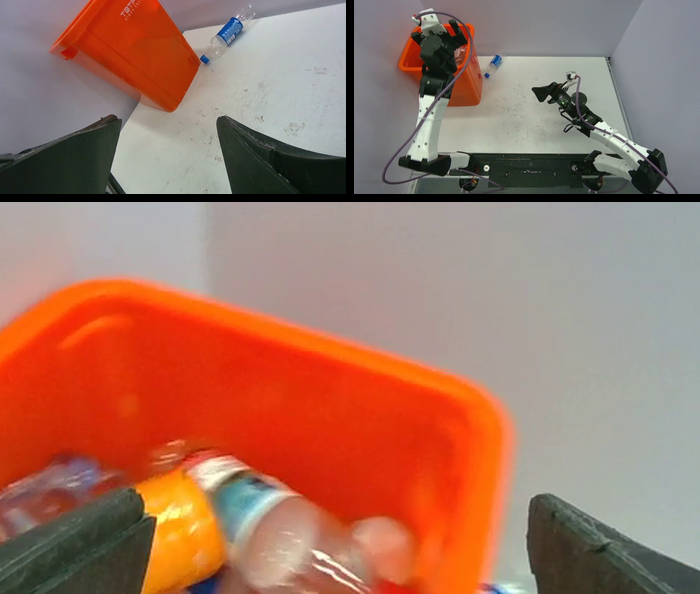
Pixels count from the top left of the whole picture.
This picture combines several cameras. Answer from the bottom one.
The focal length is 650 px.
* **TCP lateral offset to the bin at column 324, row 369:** left: 1.8 centimetres
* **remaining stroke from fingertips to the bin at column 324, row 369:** 21.7 centimetres
